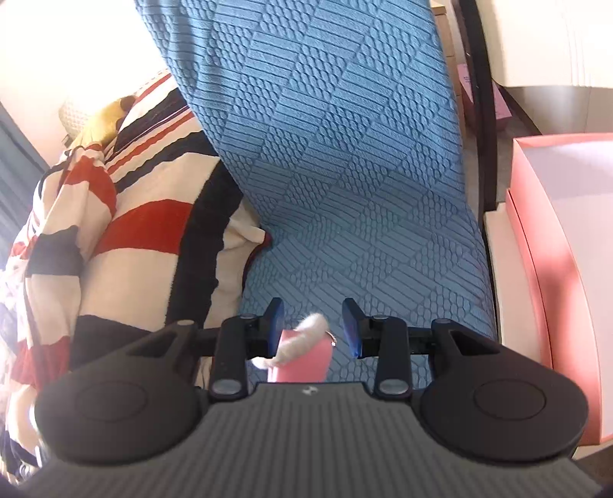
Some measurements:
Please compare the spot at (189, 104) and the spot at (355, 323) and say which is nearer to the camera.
spot at (355, 323)
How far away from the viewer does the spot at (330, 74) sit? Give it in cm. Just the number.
28.4
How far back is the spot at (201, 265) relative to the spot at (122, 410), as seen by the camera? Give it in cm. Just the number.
34.3
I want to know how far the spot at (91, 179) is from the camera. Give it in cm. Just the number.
42.7
